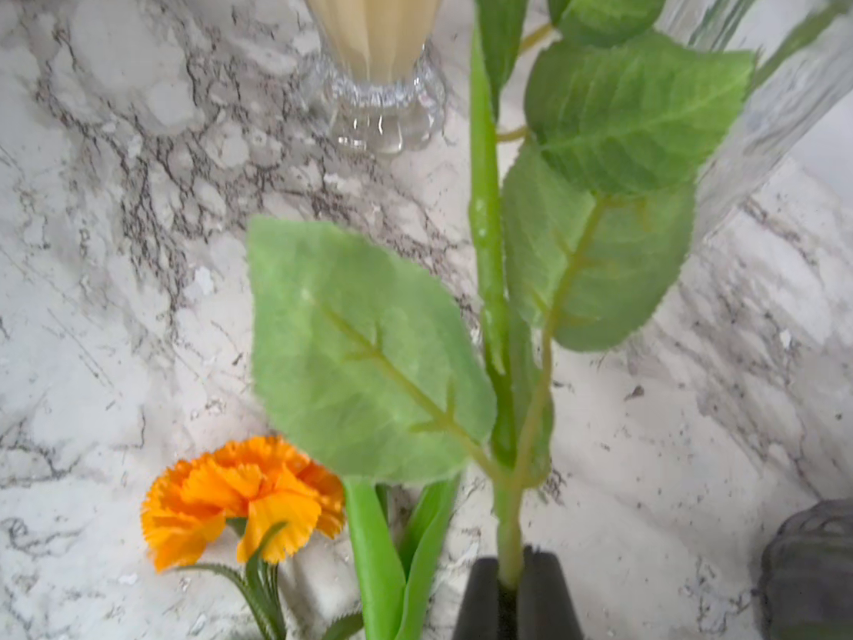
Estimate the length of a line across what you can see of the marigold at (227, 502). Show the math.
Real size ≈ 7.0 cm
Edge pixels: (141, 509), (343, 494)
Size in the image = sqrt((343 - 141)^2 + (509 - 494)^2) = 203 px
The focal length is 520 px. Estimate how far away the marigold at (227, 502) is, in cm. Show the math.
Distance from the camera = focal length * real size / size in the image = 520 * 7.0 / 203 = 17.9 cm
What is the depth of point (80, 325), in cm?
23.6
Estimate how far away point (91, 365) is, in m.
0.23
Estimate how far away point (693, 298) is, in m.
0.33
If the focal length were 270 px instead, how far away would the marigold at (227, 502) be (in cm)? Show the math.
Distance from the camera = focal length * real size / size in the image = 270 * 7.0 / 203 = 9.3 cm
